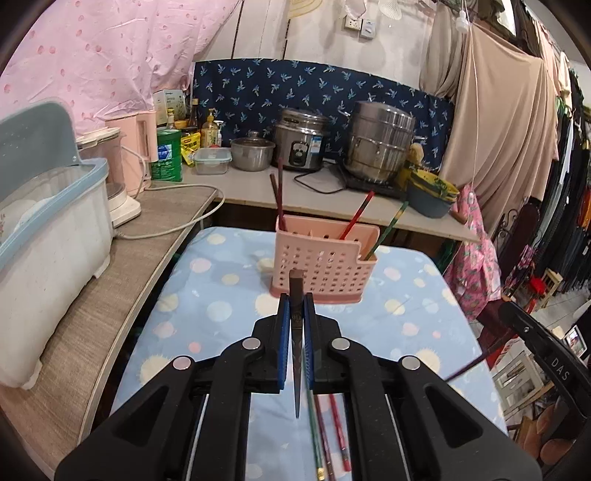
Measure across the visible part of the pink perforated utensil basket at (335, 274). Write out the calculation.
Real size ≈ 17.8 cm
Edge pixels: (274, 255), (373, 267)
Apparent size = √((373 - 274)² + (267 - 255)²) = 100 px
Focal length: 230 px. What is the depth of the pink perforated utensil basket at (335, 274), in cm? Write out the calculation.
Distance = focal length × real size / apparent size = 230 × 17.8 / 100 = 40.9 cm
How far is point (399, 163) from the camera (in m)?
0.82
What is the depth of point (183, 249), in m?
0.52
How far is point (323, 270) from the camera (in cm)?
38.6
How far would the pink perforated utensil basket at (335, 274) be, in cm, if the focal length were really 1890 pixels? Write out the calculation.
Distance = focal length × real size / apparent size = 1890 × 17.8 / 100 = 336.4 cm
